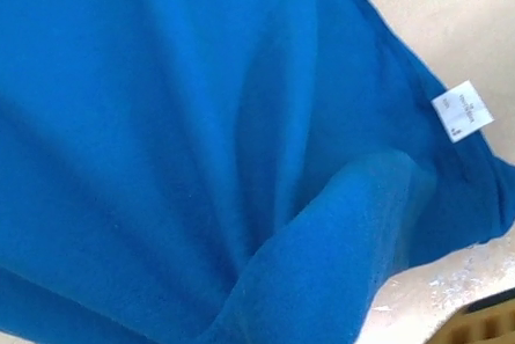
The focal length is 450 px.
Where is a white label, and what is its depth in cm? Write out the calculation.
Position in the image: (463, 111)
Endpoints: (449, 89), (474, 133)
Size in pixels = √((474 - 449)² + (133 - 89)²) = 51 px
Actual size ≈ 3.5 cm
Distance from the camera = focal length × actual size / size in pixels = 450 × 3.5 / 51 = 30.9 cm
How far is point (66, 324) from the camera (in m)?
0.251
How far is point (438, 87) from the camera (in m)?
0.313
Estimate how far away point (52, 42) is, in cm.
25.9
